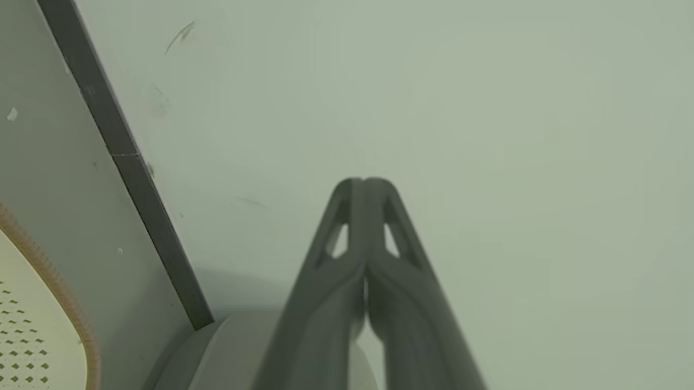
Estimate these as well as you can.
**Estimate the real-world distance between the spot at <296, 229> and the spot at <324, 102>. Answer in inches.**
Roughly 8.5 inches in a straight line.

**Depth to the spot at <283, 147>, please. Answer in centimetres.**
It's roughly 66.1 centimetres from the lens.

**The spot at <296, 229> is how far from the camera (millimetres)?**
That's 741 millimetres.

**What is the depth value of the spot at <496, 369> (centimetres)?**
Approximately 82.9 centimetres.

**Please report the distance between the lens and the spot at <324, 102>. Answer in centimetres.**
The spot at <324, 102> sits about 60.8 centimetres away.

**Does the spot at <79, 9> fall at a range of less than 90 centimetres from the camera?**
yep

